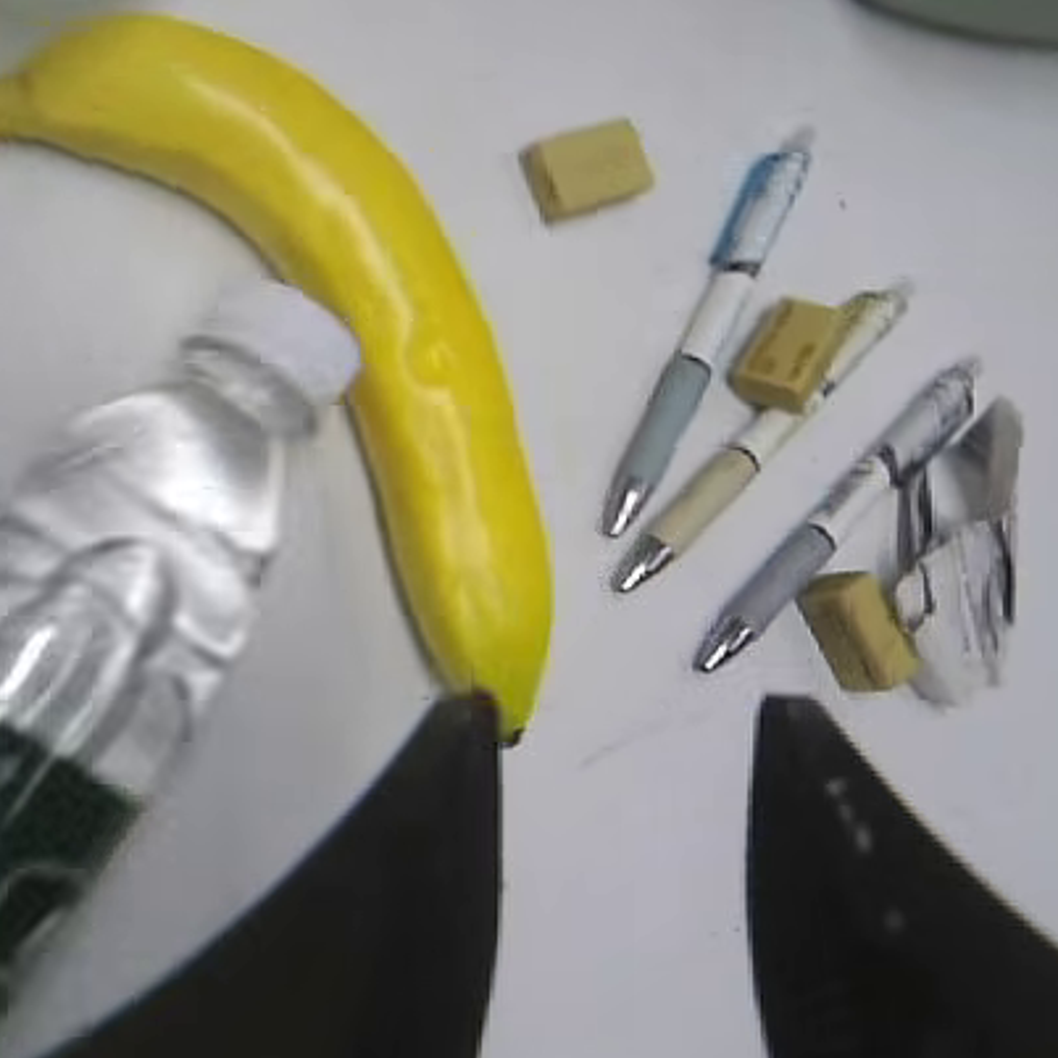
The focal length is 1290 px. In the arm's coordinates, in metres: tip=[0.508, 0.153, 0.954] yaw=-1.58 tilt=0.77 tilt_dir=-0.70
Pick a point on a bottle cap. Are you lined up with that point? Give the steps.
Bottle cap: pixel (267, 319)
Spot straight below the gripper: (201, 757)
Offset right in the picture ≈ 0.012 m
Offset up in the picture ≈ 0.091 m
Picture right, in the arm's axes = (cos(yaw), sin(yaw)) = (cos(-1.58), sin(-1.58)) = (-0.009, -1.000)
Picture up, in the arm's axes = (-sin(yaw), cos(yaw)) = (1.000, -0.009)
Move = offset right × picture right + offset up × picture up = 0.012 × (-0.009, -1.000) + 0.091 × (1.000, -0.009) = (0.091, -0.013) m
Goal = tip + move = (0.508, 0.153) + (0.091, -0.013) = (0.599, 0.140) m
Length of the move = √(0.091² + (-0.013)²) = 0.092 m
Lined up (within 0.02 m)? 0.092 ≥ 0.02, so no
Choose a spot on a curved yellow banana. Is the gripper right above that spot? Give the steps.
Curved yellow banana: pixel (156, 96)
Spot straight below the gripper: (201, 757)
Offset right in the picture ≈ -0.013 m
Offset up in the picture ≈ 0.138 m
Picture right, in the arm's axes = (cos(yaw), sin(yaw)) = (cos(-1.58), sin(-1.58)) = (-0.009, -1.000)
Picture up, in the arm's axes = (-sin(yaw), cos(yaw)) = (1.000, -0.009)
Move = offset right × picture right + offset up × picture up = -0.013 × (-0.009, -1.000) + 0.138 × (1.000, -0.009) = (0.138, 0.012) m
Goal = tip + move = (0.508, 0.153) + (0.138, 0.012) = (0.646, 0.165) m
Length of the move = √(0.138² + 0.012²) = 0.139 m
Lined up (within 0.02 m)? 0.139 ≥ 0.02, so no
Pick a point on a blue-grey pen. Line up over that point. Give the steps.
Blue-grey pen: pixel (775, 180)
Spot straight below the gripper: (201, 757)
Offset right in the picture ≈ 0.176 m
Offset up in the picture ≈ 0.170 m
Picture right, in the arm's axes = (cos(yaw), sin(yaw)) = (cos(-1.58), sin(-1.58)) = (-0.009, -1.000)
Picture up, in the arm's axes = (-sin(yaw), cos(yaw)) = (1.000, -0.009)
Move = offset right × picture right + offset up × picture up = 0.176 × (-0.009, -1.000) + 0.170 × (1.000, -0.009) = (0.168, -0.178) m
Goal = tip + move = (0.508, 0.153) + (0.168, -0.178) = (0.676, -0.025) m
Length of the move = √(0.168² + (-0.178)²) = 0.245 m
Lined up already (within 0.02 m)? 0.245 ≥ 0.02, so no
